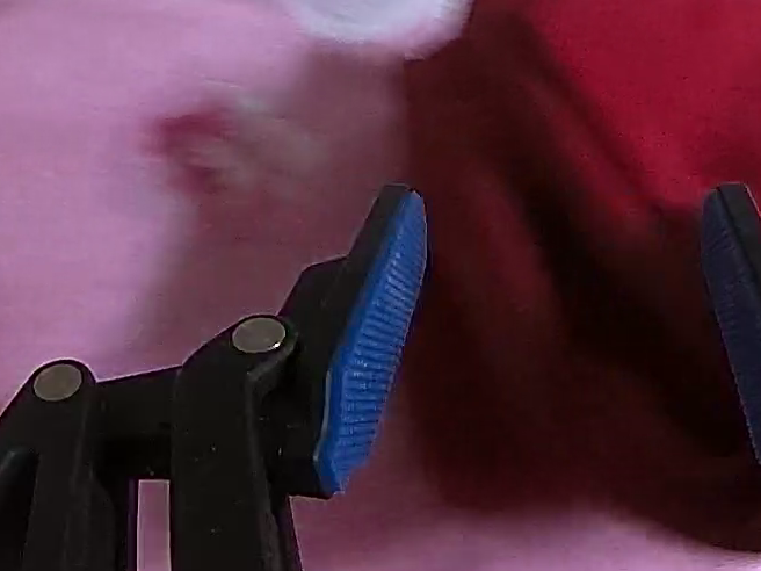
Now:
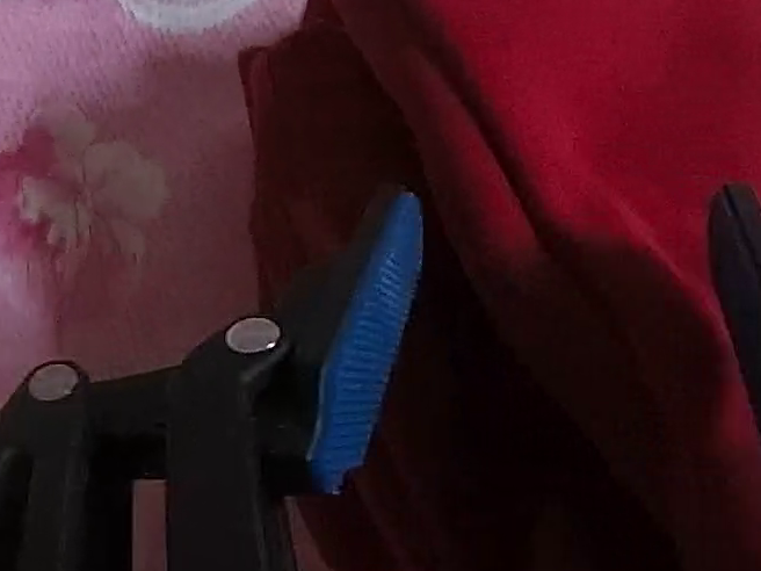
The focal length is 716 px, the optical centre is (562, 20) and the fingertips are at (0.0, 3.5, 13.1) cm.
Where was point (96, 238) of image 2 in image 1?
[260, 186]
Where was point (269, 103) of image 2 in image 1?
[416, 102]
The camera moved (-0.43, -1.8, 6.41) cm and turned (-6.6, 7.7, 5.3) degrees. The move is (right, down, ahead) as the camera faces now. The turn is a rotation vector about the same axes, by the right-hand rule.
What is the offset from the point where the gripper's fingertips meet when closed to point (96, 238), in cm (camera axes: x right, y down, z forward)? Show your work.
Same point in image 1: (260, 186)
Lens distortion: too large to triangulate
Depth by eye: about 16.8 cm
Right of the camera: about -13.5 cm
Down from the camera: about 6.3 cm
From the fingertips = (right, down, depth) - fingertips = (-13.5, 6.3, 16.8) - (0.0, 3.5, 13.1) = (-13.5, 2.8, 3.7) cm
Is that point where the fingertips would close? no
